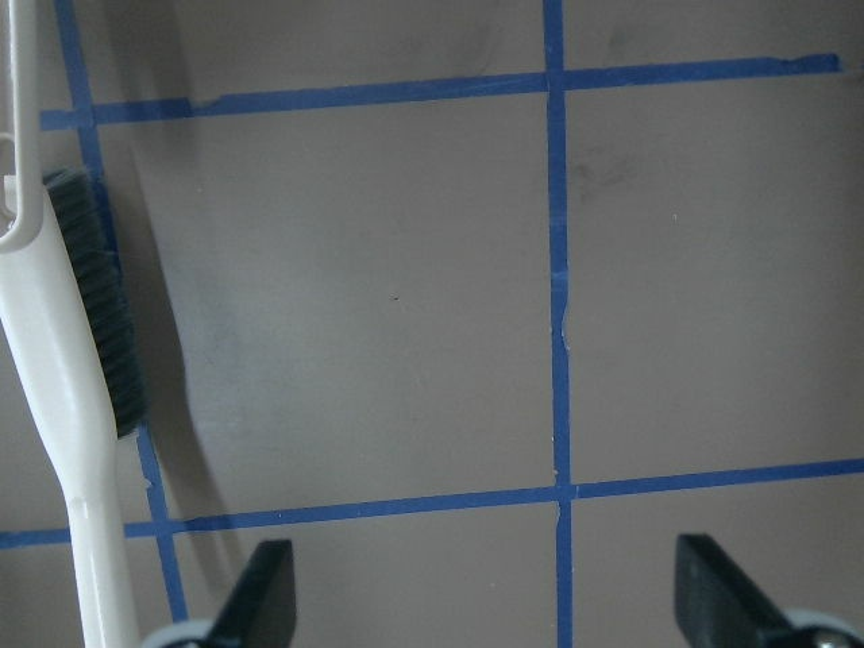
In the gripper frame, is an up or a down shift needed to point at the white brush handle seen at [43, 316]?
up

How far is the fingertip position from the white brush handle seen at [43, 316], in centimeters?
roughly 25 cm

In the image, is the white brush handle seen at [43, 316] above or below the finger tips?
above

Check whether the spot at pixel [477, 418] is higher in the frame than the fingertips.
yes

